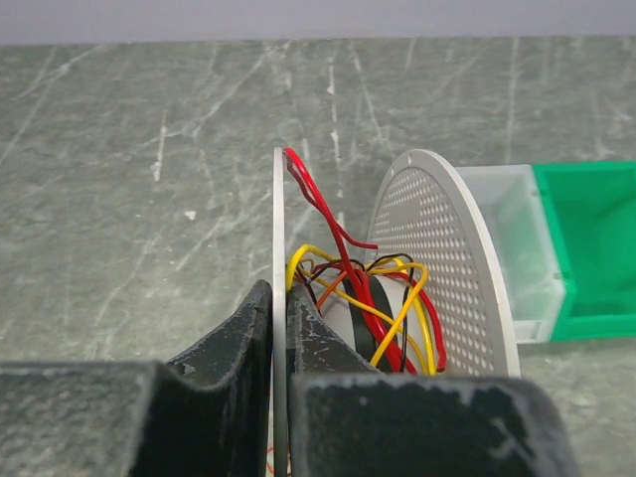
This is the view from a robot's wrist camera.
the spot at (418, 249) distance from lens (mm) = 181
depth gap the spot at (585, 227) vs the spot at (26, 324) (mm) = 74
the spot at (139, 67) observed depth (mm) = 584
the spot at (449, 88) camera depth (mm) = 593
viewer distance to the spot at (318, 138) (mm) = 555
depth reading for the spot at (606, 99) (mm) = 599
